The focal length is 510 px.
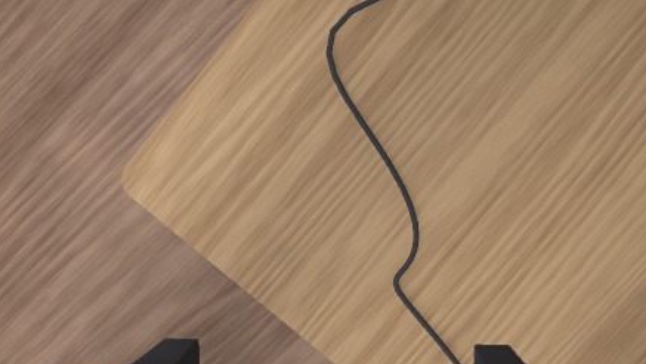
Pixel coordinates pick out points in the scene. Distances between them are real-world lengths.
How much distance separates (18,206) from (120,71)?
0.141 meters

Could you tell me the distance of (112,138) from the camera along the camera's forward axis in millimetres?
431

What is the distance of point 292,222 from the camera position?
0.422 meters

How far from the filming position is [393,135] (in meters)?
0.405

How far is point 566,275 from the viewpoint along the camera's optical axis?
40.1 centimetres

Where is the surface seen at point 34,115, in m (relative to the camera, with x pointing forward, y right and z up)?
(0.437, -0.232, 0.054)

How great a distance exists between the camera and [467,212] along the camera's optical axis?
1.329 ft

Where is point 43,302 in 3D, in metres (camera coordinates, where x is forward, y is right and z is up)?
(0.452, -0.231, -0.100)

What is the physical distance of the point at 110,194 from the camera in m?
0.436

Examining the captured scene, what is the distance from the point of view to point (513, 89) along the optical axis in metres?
0.391

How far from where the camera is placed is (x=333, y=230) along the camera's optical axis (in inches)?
16.48

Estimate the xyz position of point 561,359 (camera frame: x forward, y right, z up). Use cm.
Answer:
(40.8, 19.6, -14.5)

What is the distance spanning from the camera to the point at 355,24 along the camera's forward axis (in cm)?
40.0

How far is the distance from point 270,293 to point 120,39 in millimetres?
237
